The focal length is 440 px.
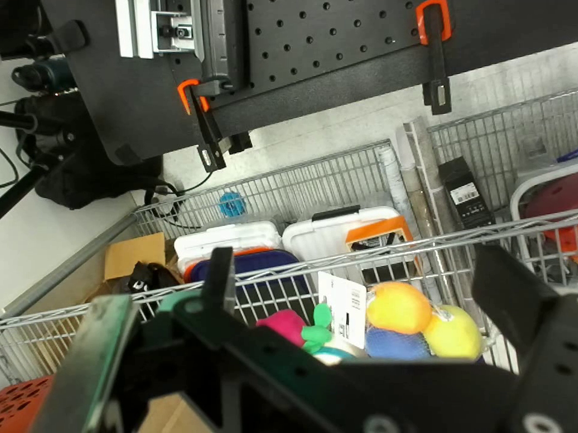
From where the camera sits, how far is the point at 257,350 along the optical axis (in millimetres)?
90

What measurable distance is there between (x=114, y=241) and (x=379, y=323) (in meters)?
0.966

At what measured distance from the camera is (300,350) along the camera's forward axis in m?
0.091

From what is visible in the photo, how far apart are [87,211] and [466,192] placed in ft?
3.354

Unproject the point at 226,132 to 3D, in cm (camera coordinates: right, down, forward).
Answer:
(-7.6, -10.2, 53.2)

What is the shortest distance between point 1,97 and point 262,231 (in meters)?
0.721

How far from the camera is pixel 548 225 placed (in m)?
0.544

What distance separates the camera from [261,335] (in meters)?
0.095

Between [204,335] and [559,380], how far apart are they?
72 millimetres

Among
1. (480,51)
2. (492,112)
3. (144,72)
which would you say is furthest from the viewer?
(492,112)

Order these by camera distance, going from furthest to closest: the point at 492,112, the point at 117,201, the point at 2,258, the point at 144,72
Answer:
the point at 117,201, the point at 492,112, the point at 2,258, the point at 144,72

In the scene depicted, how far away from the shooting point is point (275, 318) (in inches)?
25.60

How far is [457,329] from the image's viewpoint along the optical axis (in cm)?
56.3

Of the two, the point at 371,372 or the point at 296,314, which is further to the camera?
the point at 296,314

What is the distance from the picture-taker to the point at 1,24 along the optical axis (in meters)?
0.432

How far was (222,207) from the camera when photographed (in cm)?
141.1

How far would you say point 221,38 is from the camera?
45.0 cm

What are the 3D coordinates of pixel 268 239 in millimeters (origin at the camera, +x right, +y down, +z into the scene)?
(-52, 59, 1113)

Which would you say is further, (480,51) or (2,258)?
(2,258)

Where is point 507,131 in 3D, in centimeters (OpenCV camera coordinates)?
(53.3, -20.9, 109.7)

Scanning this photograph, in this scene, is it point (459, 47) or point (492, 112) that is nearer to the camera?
point (459, 47)

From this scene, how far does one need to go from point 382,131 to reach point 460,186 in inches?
12.69

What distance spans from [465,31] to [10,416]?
90.2cm
